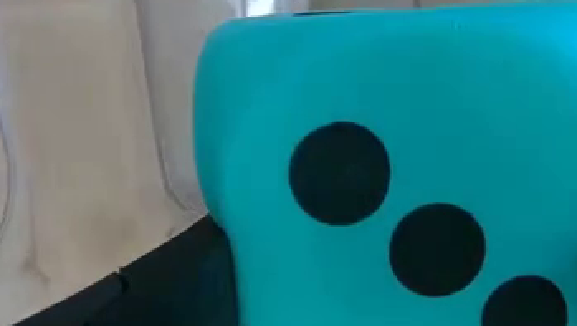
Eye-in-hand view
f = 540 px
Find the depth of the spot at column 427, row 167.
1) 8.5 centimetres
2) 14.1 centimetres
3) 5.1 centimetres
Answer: 1
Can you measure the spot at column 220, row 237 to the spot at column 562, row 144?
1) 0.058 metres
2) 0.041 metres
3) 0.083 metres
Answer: 1
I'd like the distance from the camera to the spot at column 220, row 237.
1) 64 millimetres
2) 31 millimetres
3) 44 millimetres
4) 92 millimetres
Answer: 4
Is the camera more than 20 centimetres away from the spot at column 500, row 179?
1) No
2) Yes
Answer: 1
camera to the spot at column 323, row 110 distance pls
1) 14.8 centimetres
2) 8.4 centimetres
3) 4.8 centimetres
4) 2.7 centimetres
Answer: 2
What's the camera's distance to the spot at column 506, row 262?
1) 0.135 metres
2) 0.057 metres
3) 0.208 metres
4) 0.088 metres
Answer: 4
